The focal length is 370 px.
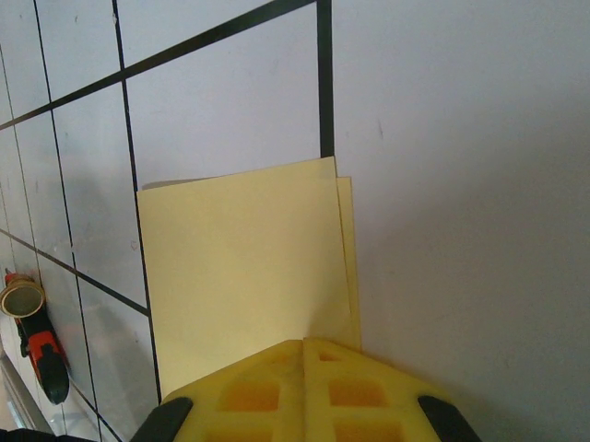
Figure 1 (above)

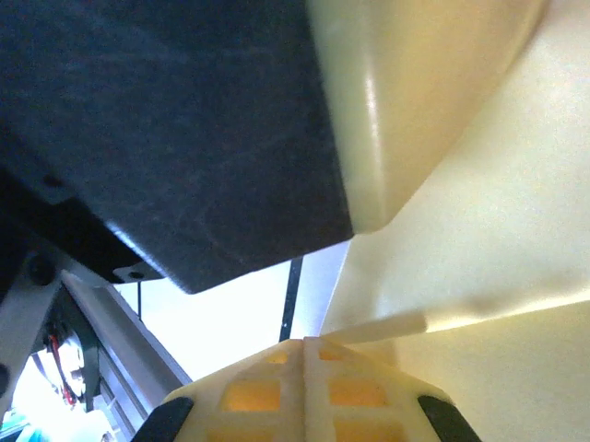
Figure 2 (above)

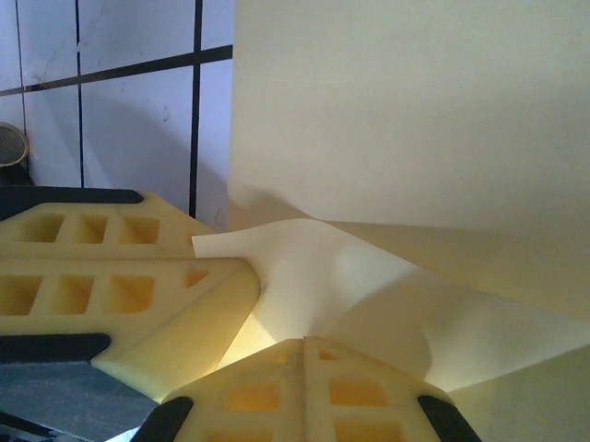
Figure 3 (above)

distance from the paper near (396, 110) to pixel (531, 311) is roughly 45 millimeters
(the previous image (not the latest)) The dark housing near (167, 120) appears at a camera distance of 33 millimeters.
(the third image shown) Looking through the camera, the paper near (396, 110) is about 74 millimeters away.
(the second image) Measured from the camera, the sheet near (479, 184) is 62 millimeters away.
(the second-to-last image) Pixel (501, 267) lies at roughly 62 millimeters from the camera.
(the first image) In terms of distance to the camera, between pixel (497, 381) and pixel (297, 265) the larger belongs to pixel (297, 265).
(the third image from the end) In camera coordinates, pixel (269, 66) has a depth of 89 millimeters.
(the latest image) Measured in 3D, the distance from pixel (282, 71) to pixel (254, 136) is 19 millimeters.
